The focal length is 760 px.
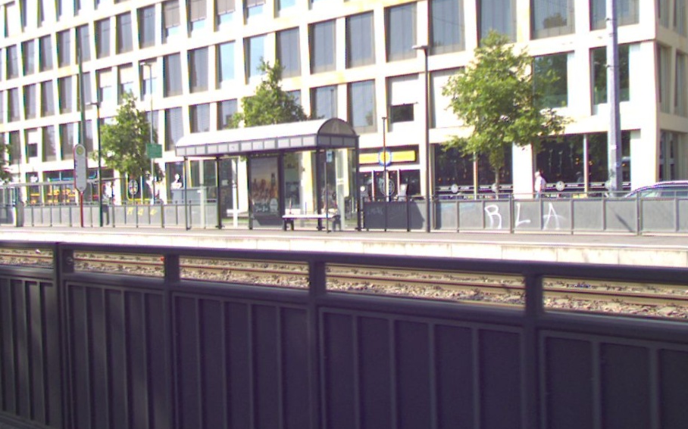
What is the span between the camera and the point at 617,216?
16681mm

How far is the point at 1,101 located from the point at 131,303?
6633 cm

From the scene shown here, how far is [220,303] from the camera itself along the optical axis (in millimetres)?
7142

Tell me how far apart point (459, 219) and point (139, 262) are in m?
7.95

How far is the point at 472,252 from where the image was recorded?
13.9 meters

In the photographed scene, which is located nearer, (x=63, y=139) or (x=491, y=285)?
(x=491, y=285)

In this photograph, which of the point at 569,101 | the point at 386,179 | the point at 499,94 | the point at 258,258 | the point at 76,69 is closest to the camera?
the point at 258,258

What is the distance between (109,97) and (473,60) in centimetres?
3028

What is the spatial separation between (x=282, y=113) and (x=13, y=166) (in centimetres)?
3890

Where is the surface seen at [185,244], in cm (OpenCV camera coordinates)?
(-396, 73, 1856)

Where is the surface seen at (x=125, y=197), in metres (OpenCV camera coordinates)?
(-16.71, -1.30, 56.56)

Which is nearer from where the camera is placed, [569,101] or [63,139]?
[569,101]

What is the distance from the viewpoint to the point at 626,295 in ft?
32.9

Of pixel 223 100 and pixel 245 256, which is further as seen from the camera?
pixel 223 100

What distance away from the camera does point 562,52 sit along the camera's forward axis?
35.5 meters

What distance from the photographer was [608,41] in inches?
1118

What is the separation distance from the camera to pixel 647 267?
1212 cm

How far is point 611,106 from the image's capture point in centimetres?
3470

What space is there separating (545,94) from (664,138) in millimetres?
8959

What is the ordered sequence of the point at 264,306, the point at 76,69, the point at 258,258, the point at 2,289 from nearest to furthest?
the point at 264,306 < the point at 2,289 < the point at 258,258 < the point at 76,69

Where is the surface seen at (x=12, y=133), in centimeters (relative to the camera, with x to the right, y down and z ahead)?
(-2946, -701, 6517)

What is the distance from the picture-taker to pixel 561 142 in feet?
96.3

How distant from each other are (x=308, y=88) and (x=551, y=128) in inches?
732
